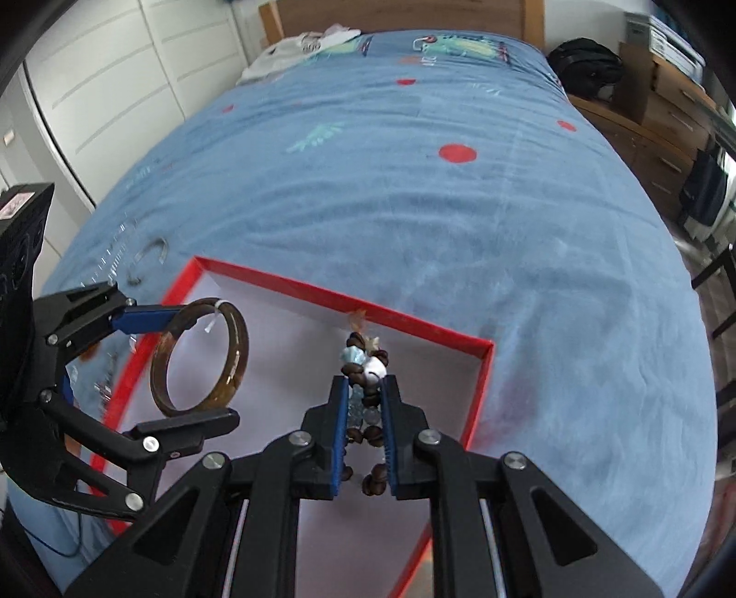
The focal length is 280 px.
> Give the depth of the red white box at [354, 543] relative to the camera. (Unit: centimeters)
10.8 centimeters
